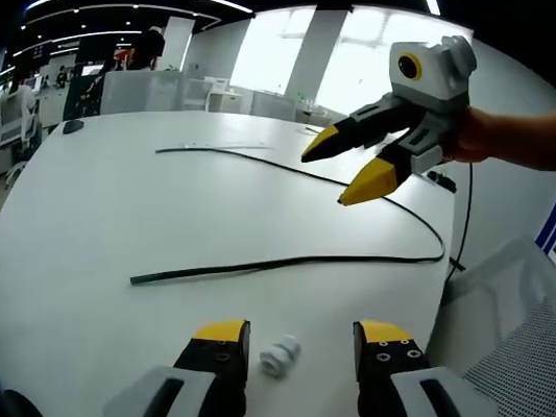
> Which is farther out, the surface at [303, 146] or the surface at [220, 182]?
the surface at [303, 146]
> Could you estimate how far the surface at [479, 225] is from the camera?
approximately 1641 mm
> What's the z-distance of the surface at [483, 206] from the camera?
approximately 1589 mm
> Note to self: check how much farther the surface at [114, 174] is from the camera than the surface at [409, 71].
approximately 168 mm
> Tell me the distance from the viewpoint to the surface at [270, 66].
approximately 3540 mm
